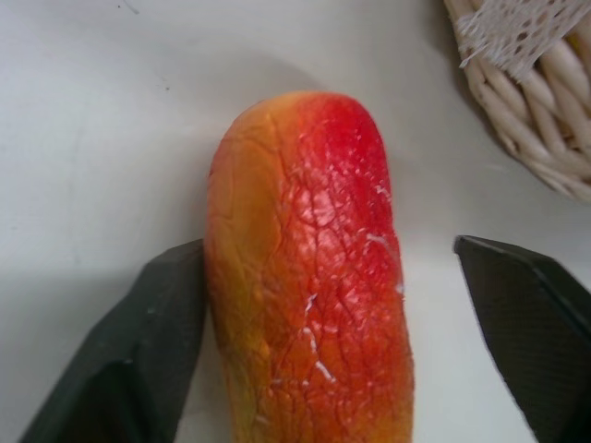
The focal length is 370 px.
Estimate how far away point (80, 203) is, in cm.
9.7
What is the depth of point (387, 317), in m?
0.07
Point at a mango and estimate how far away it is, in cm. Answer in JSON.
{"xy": [309, 277], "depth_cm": 6.7}
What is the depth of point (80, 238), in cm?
9.6
